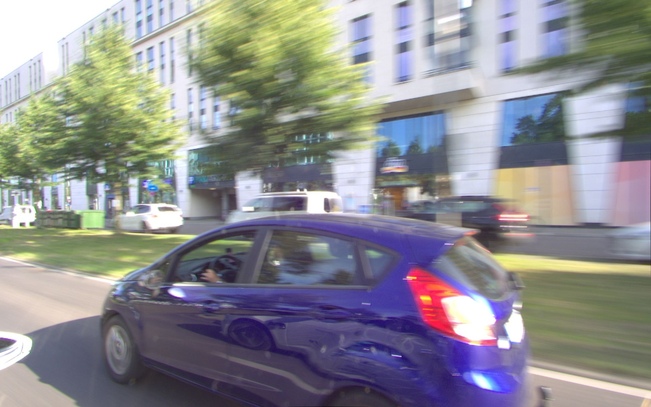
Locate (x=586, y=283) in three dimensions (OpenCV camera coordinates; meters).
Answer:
(4.52, 1.22, 5.77)

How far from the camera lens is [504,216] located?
8.79 metres

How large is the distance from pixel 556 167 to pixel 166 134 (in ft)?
64.5

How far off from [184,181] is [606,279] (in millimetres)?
34784

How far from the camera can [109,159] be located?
15255 millimetres

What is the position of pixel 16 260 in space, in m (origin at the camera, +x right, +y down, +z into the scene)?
(-9.65, 1.52, 10.38)

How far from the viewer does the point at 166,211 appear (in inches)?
718

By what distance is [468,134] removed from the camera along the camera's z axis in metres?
19.7

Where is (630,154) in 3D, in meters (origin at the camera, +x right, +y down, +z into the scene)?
(14.65, -2.56, 16.00)

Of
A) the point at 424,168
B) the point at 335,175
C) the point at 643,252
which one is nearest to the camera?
the point at 643,252

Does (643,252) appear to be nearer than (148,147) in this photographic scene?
Yes

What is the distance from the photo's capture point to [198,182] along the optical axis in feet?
110

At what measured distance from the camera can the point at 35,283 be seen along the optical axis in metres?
7.20

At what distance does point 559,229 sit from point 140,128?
20616mm

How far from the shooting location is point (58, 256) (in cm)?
1040

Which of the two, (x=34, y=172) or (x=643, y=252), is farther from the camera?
(x=34, y=172)

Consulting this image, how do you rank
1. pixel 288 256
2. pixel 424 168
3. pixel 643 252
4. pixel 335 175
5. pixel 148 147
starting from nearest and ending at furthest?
pixel 288 256, pixel 643 252, pixel 148 147, pixel 424 168, pixel 335 175

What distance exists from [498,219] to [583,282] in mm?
3209

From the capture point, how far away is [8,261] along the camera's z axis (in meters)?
10.3

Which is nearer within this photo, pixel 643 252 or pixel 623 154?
pixel 643 252

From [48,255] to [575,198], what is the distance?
22745 mm

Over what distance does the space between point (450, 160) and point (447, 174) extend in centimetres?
38

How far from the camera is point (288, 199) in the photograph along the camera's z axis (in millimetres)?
12999
